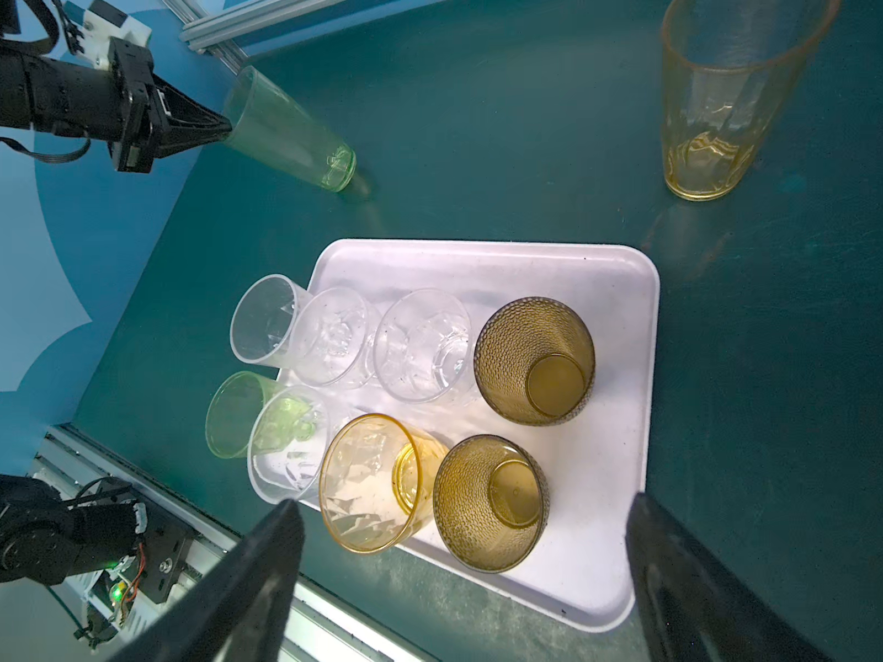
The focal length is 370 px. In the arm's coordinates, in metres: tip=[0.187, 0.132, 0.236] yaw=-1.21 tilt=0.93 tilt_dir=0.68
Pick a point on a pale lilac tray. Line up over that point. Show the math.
Pale lilac tray: pixel (610, 343)
Spot straight below the gripper: (567, 498)
Gap right in the picture ≈ 0.047 m
Gap up in the picture ≈ 0.111 m
Picture right, in the arm's axes = (cos(yaw), sin(yaw)) = (cos(-1.21), sin(-1.21)) = (0.353, -0.936)
Picture up, in the arm's axes = (-sin(yaw), cos(yaw)) = (0.936, 0.353)
Move = gap right × picture right + gap up × picture up = 0.047 × (0.353, -0.936) + 0.111 × (0.936, 0.353) = (0.120, -0.005) m
Goal = tip + move = (0.187, 0.132) + (0.120, -0.005) = (0.307, 0.127) m
Length of the move = √(0.120² + (-0.005)²) = 0.120 m
Lined up to begin with (within 0.02 m)? 0.120 ≥ 0.02, so no
